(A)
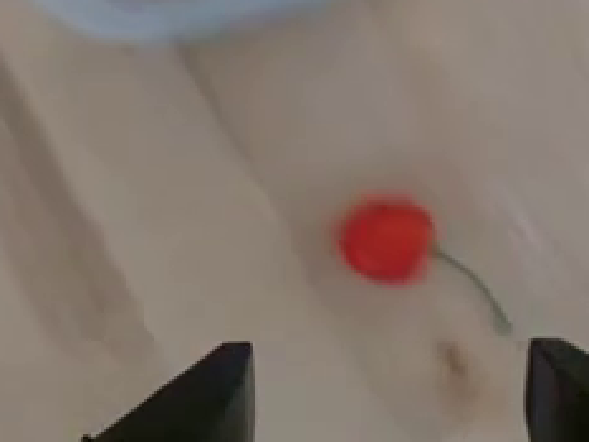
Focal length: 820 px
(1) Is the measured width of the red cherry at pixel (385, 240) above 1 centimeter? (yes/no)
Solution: yes
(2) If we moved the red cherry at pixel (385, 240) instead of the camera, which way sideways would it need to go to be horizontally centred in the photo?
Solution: left
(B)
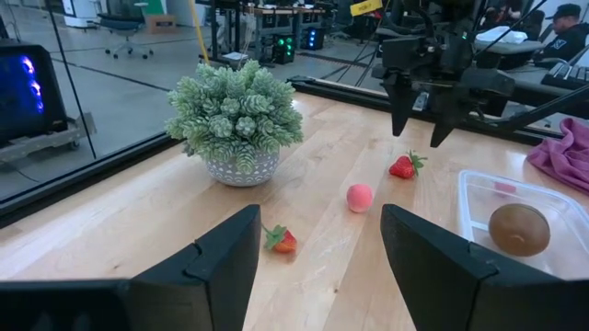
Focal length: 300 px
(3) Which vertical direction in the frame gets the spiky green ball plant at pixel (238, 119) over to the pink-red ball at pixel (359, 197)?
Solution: down
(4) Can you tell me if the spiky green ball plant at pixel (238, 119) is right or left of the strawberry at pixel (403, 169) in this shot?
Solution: left
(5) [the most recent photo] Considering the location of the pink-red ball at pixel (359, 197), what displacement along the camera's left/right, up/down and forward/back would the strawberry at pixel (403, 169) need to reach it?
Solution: 8.2 centimeters to the left, 3.1 centimeters down, 8.6 centimeters back
